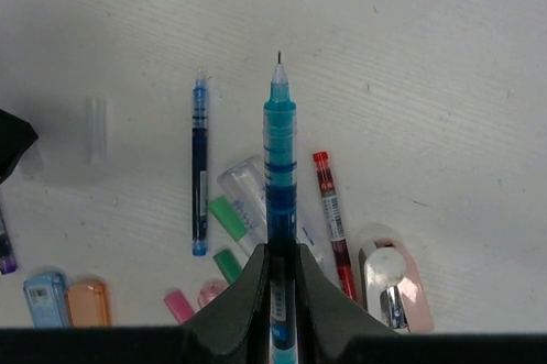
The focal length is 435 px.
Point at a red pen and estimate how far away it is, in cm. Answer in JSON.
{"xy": [332, 219], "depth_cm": 28.2}
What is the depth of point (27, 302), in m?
0.298
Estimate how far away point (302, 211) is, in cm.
28.9
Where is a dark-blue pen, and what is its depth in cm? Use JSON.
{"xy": [199, 168], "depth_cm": 28.4}
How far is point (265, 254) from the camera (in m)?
0.131
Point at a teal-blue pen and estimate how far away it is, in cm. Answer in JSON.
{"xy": [279, 141], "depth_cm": 12.3}
